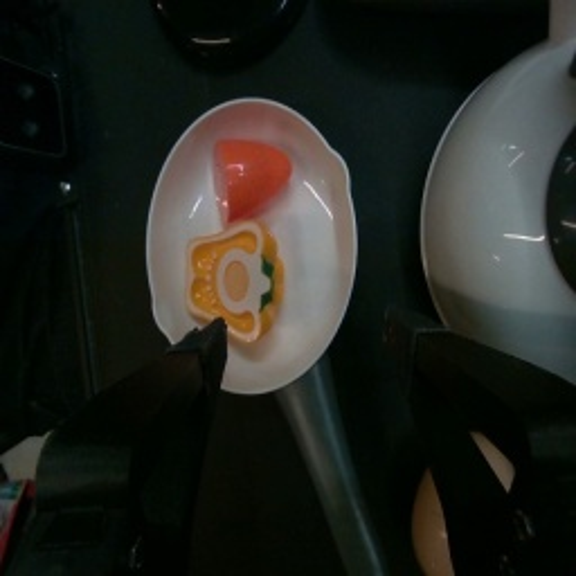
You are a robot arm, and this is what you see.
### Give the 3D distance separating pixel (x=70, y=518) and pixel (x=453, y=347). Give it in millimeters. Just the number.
100

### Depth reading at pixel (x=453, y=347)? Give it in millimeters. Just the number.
104

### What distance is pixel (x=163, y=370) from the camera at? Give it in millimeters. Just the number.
101

